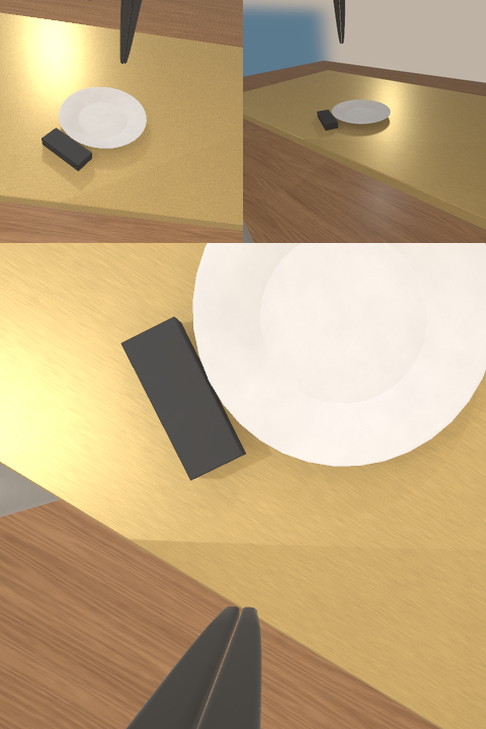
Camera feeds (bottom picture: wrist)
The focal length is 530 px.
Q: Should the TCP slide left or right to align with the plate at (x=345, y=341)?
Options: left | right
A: right
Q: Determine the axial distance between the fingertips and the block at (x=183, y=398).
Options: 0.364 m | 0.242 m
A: 0.242 m
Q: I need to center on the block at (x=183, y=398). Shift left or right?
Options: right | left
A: left
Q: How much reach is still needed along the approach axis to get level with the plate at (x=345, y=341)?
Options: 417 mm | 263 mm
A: 263 mm
